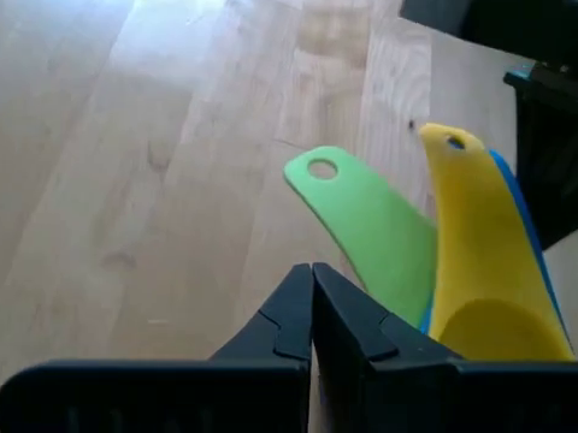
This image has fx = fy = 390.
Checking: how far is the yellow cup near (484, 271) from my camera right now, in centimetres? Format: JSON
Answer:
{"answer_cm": 12.7}
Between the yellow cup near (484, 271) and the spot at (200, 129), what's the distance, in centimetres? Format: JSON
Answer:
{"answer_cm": 14.5}
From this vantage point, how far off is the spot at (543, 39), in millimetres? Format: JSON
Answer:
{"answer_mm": 109}
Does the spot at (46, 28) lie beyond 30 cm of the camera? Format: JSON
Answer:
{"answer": false}
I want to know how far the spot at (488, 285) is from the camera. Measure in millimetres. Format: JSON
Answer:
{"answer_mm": 125}
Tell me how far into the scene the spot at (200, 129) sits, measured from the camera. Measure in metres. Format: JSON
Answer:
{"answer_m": 0.200}
